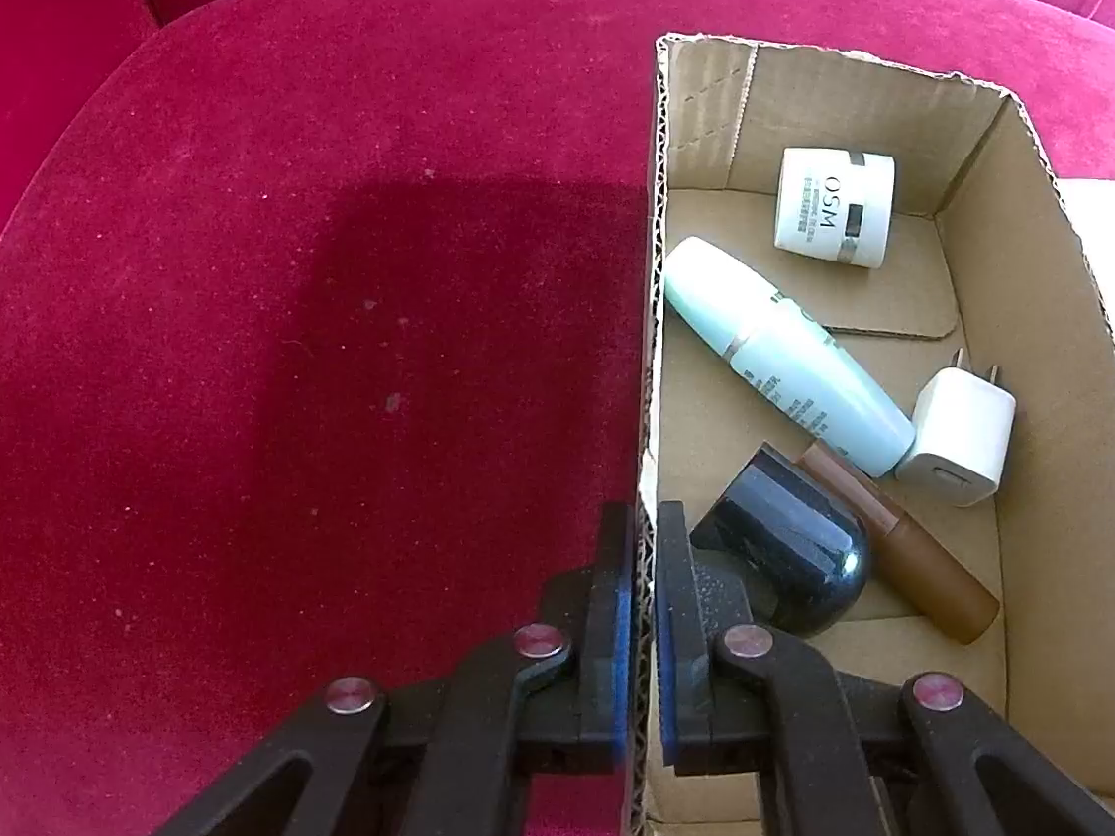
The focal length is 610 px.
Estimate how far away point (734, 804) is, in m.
0.14
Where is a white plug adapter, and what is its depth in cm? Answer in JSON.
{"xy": [960, 437], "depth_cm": 16.4}
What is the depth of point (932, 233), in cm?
23.2
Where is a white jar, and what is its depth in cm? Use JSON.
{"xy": [836, 211], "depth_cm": 20.5}
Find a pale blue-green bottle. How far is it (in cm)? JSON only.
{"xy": [781, 358], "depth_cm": 17.7}
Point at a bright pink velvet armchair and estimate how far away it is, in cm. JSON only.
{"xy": [301, 323], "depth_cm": 21.2}
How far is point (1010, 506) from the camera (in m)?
0.17
